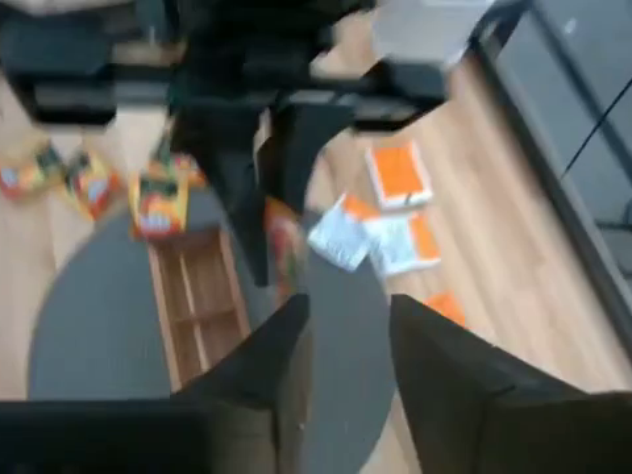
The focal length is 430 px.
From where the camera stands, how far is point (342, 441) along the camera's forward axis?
0.41 m

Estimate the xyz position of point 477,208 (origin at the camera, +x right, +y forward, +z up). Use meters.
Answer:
(0.195, 0.514, 0.034)

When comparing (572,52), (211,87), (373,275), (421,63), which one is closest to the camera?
(211,87)

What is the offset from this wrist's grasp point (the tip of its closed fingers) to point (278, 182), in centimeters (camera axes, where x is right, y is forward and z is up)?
(-2.7, 8.0, 4.4)

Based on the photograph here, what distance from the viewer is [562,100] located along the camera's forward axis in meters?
1.63

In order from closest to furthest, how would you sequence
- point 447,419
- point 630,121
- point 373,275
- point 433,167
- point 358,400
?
point 447,419, point 358,400, point 373,275, point 433,167, point 630,121

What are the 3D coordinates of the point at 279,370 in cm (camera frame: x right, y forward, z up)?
(-0.6, 6.5, -2.0)

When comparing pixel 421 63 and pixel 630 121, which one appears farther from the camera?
pixel 630 121

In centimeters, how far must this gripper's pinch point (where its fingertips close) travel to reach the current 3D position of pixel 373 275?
36.9

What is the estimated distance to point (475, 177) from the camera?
0.53 metres

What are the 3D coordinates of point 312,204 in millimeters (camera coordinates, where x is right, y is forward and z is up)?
(-4, 502, 38)

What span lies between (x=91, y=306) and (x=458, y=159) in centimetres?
45.8

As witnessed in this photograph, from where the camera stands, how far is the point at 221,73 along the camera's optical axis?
0.17m

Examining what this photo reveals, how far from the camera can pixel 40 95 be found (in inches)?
6.14

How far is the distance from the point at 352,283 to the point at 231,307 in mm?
137

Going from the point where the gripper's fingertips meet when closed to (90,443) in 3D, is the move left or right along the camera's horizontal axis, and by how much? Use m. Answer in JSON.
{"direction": "left", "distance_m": 0.028}

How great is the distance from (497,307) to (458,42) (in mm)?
319

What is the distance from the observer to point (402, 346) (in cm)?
9.3

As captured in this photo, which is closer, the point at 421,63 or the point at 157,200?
the point at 421,63

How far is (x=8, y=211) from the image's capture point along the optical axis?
474 mm

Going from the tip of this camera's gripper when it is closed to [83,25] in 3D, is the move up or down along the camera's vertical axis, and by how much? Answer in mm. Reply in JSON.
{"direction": "up", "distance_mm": 92}

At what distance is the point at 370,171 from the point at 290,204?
354 millimetres

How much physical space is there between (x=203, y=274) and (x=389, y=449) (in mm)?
260

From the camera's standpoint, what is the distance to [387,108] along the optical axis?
213mm

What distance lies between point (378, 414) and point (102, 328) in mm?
296

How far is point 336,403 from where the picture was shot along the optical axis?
16.79 inches
